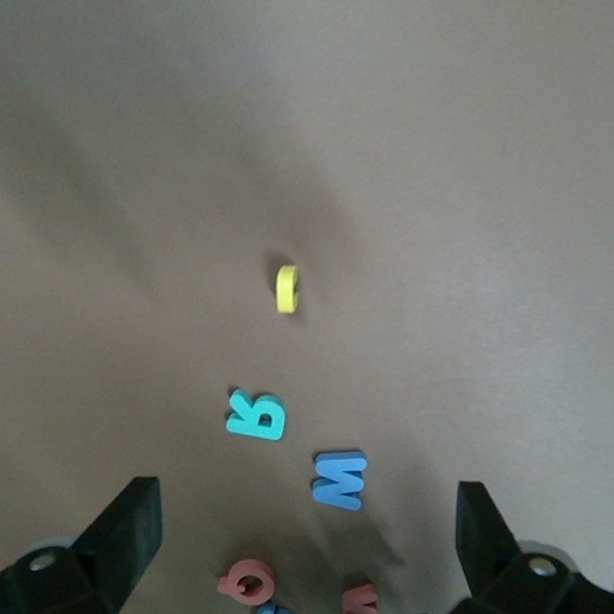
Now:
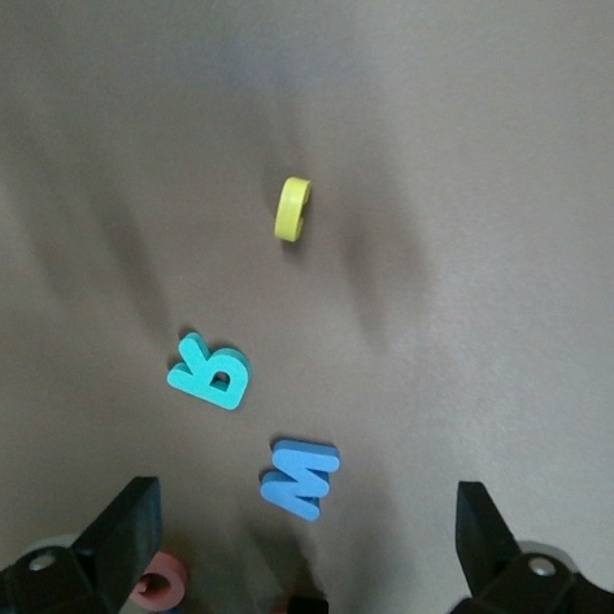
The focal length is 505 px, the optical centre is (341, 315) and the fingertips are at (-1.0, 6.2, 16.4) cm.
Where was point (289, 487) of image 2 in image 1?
[333, 488]
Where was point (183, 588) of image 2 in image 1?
[273, 584]
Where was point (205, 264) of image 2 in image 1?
[234, 338]
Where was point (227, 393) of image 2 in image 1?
[272, 428]
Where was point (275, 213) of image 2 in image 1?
[276, 295]
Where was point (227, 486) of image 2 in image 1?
[288, 497]
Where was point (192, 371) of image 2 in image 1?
[243, 418]
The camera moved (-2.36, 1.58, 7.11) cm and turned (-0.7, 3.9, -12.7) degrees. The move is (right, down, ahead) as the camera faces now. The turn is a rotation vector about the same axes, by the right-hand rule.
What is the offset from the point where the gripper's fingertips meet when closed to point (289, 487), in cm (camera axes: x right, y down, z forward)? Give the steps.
Match in image 1: (333, 488)
Lens distortion: small
With the camera's turn undone = (333, 488) rotated by (0.7, -3.9, 12.7) degrees = (262, 472)
Disparity in x = 262 - 289 = -27 px
Pixels from centre = 262 - 341 = -79 px
Depth = (focal length × move right - pixels from centre × move ahead) / disparity = (505 × (-2.36) - (-79) × 7.11) / (-27) = (-1191.8 - (-561.69)) / (-27) = -630.11 / (-27) = 23.3 cm
Right of the camera = (x - centre x) × depth / focal length = (289 - 341) × 23.3 / 505 = -2.4 cm
Down from the camera = (y - centre y) × depth / focal length = (487 - 315) × 23.3 / 505 = 7.9 cm
Offset = (right, down, depth) - fingertips = (-2.4, 7.9, 23.3) - (-1.0, 6.2, 16.4) = (-1.4, 1.7, 6.9) cm
If I closed now, would that point be between the fingertips? no
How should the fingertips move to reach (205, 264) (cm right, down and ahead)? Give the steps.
Match in image 1: (234, 338)
Lens distortion: small
With the camera's turn undone = (234, 338) rotated by (0.7, -3.9, 12.7) degrees = (196, 304)
Disparity in y = 304 - 264 = 40 px
Pixels from centre = 304 - 315 = -11 px
Depth = (focal length × move down - pixels from centre × move ahead) / disparity = (505 × 1.58 - (-11) × 7.11) / 40 = (797.9 - (-78.21)) / 40 = 876.11 / 40 = 21.9 cm
Right of the camera = (x - centre x) × depth / focal length = (205 - 341) × 21.9 / 505 = -5.9 cm
Down from the camera = (y - centre y) × depth / focal length = (264 - 315) × 21.9 / 505 = -2.2 cm
Offset = (right, down, depth) - fingertips = (-5.9, -2.2, 21.9) - (-1.0, 6.2, 16.4) = (-4.9, -8.4, 5.5) cm
If I closed now, would that point be between the fingertips? no
